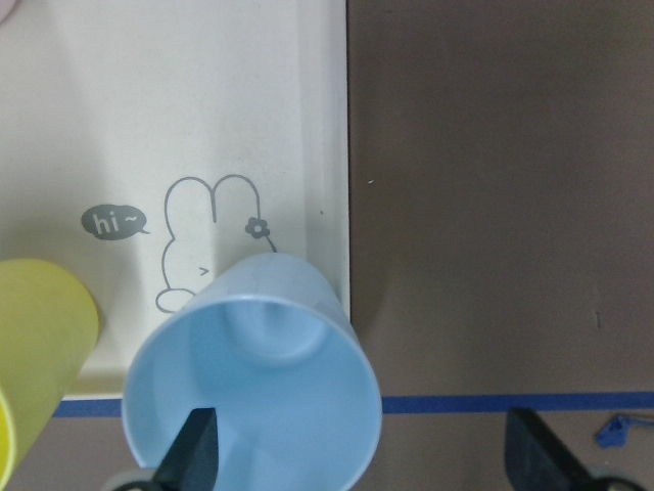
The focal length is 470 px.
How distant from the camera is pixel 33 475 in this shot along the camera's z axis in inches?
9.56

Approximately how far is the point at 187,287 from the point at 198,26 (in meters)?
0.112

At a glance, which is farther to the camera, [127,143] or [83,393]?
[83,393]

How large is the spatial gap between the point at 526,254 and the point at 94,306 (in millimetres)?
201

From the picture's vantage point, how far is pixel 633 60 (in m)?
0.200

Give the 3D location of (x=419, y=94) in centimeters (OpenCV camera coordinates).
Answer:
(3.8, -6.5, 20.1)

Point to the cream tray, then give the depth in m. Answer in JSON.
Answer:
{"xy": [255, 112], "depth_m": 0.199}

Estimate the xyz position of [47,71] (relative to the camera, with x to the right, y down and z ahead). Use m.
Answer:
(-0.115, -0.072, 0.192)

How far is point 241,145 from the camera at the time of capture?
203 millimetres

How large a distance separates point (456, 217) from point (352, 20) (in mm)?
95

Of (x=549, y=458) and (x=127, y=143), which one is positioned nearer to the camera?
(x=549, y=458)

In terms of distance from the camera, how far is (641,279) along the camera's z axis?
22.7cm

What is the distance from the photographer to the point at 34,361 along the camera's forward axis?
15.7 cm

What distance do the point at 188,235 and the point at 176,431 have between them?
0.282 ft

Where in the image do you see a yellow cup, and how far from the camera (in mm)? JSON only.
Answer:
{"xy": [40, 337], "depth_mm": 166}

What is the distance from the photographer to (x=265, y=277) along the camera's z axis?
16.3 cm

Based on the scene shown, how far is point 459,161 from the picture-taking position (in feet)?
0.685

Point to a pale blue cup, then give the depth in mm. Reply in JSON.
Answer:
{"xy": [255, 389], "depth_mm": 203}

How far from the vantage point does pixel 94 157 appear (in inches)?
7.95

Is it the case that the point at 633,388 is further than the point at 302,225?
Yes
